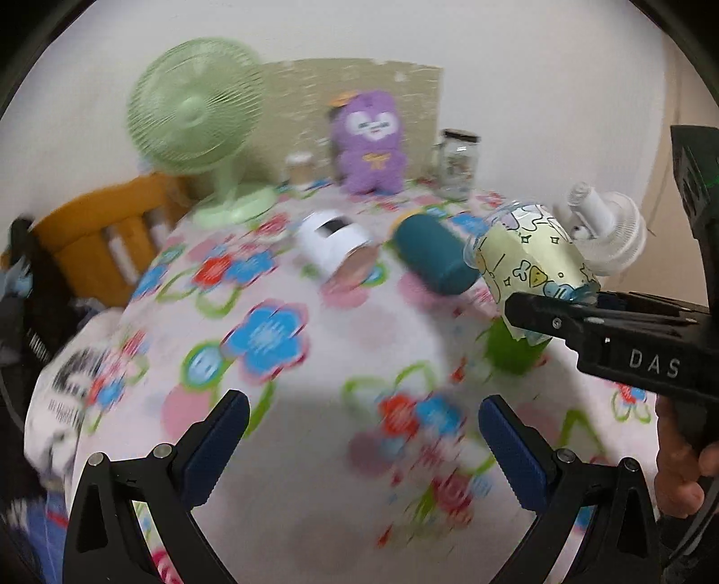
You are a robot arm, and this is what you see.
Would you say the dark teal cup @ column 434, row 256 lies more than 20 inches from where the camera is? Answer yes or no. No.
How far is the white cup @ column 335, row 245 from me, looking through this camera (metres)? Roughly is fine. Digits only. 0.26
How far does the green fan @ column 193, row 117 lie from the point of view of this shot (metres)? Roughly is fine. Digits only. 0.24
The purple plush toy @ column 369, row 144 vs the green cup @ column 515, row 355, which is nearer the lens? green cup
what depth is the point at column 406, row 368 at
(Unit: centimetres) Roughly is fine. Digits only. 23
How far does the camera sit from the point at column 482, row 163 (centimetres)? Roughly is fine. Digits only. 58
